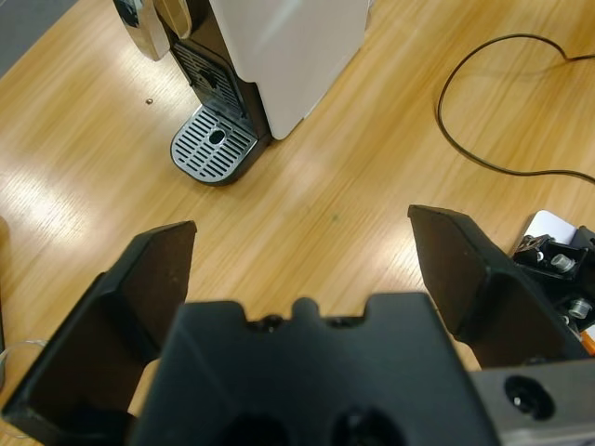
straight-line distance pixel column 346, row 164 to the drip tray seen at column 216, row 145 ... 5.8 in
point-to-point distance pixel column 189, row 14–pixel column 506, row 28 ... 15.6 in
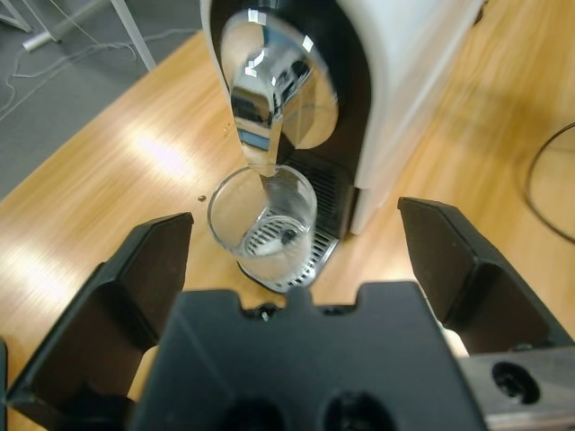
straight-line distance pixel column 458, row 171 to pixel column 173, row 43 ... 85.3 in
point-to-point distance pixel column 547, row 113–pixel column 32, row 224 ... 25.8 in
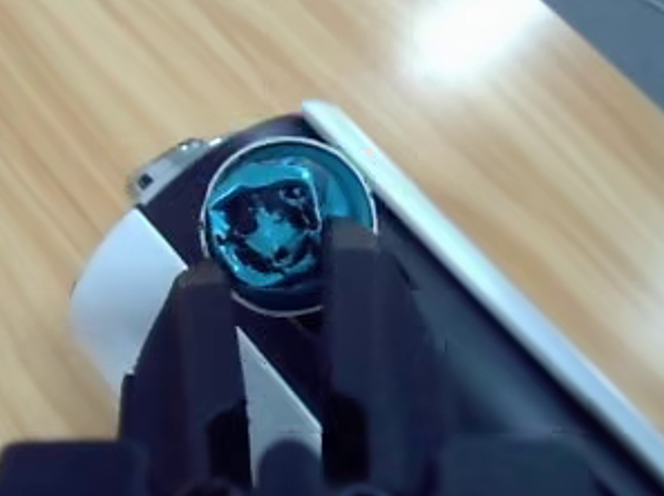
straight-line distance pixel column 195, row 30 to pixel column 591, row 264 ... 11.7 in
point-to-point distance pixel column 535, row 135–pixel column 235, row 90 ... 8.0 in
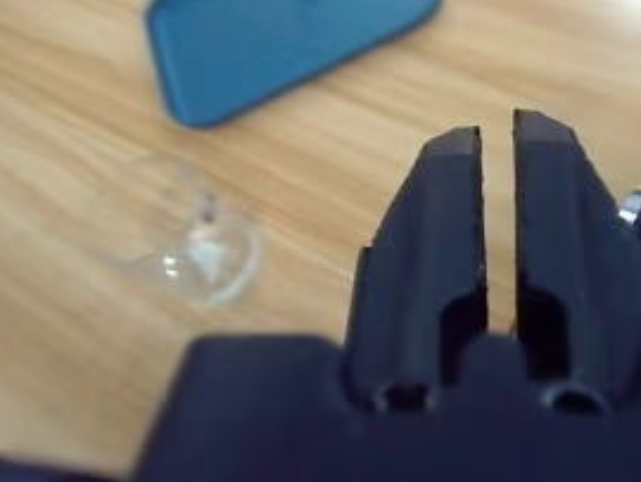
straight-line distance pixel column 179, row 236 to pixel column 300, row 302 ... 4.3 in
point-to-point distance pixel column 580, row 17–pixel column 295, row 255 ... 10.4 in
